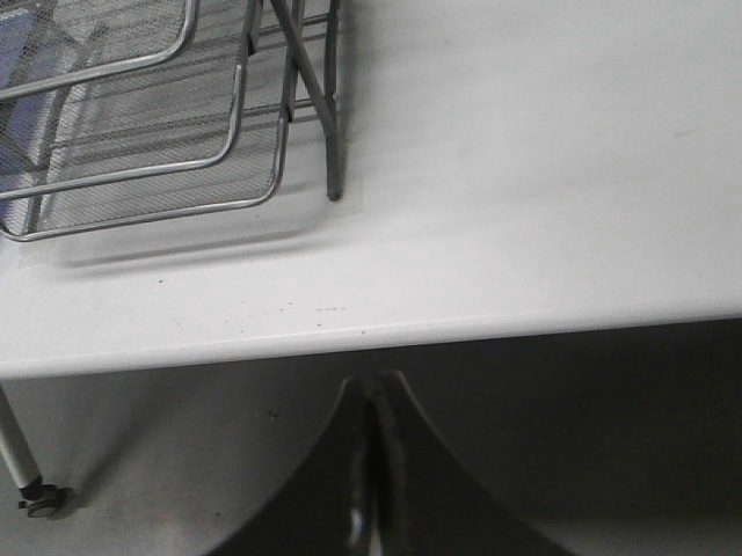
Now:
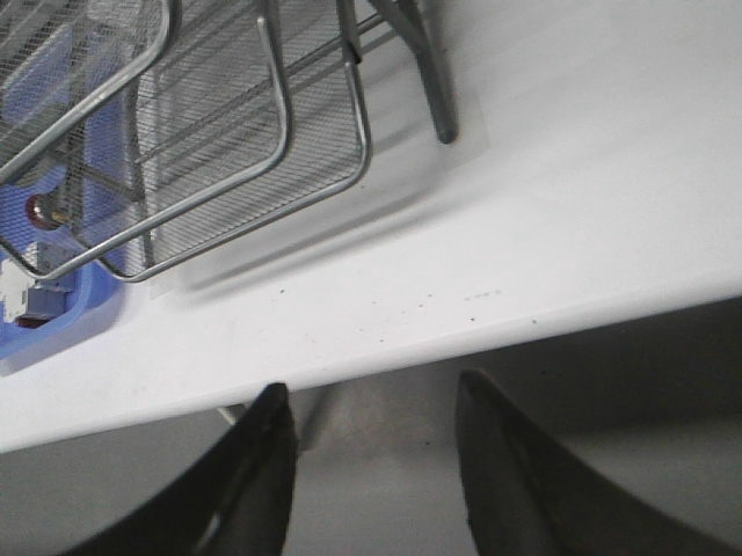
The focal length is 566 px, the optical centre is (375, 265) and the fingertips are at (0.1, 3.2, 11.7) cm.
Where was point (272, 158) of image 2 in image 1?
[209, 160]
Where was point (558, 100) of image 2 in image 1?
[414, 193]
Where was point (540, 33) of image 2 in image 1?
[413, 149]
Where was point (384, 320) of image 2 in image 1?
[247, 316]
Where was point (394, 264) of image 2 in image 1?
[268, 276]
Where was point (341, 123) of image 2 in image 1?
[257, 164]
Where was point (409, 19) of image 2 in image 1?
[329, 110]
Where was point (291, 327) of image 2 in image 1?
[160, 311]
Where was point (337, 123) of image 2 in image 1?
[254, 163]
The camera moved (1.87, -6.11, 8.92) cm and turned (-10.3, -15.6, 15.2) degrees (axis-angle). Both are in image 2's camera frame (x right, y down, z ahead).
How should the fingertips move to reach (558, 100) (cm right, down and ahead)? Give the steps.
Same point in image 1: (414, 193)
Lens distortion: small
Without the rotation = (414, 193) rotated by (10.3, 15.6, -15.2) degrees = (542, 49)
Shift in y = 49 - 100 = -51 px
Pixels from centre = 49 - 265 = -216 px
Depth = (focal length * move down - pixels from centre * move ahead) / shift = (566 * (-6.11) - (-216) * 8.92) / (-51) = (-3458.26 - (-1926.72)) / (-51) = -1531.54 / (-51) = 30.0 cm
Right of the camera = (x - centre x) * depth / focal length = (558 - 375) * 30.0 / 566 = 9.7 cm
Down from the camera = (y - centre y) * depth / focal length = (100 - 265) * 30.0 / 566 = -8.7 cm
From the fingertips = (right, down, depth) - fingertips = (9.7, -8.7, 30.0) - (0.1, 3.2, 11.7) = (9.6, -11.9, 18.3) cm
Is that point where the fingertips would close? no
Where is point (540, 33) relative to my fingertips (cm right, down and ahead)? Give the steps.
Same point in image 1: (413, 149)
Lens distortion: small, but the parallax is too slight for a reliable depth
Estimated depth: about 30.7 cm
Right of the camera = (x - centre x) * depth / focal length = (540 - 375) * 30.7 / 566 = 8.9 cm
Down from the camera = (y - centre y) * depth / focal length = (33 - 265) * 30.7 / 566 = -12.6 cm
From the fingertips = (right, down, depth) - fingertips = (8.9, -12.6, 30.7) - (0.1, 3.2, 11.7) = (8.8, -15.8, 19.0) cm
Is that point where the fingertips would close? no
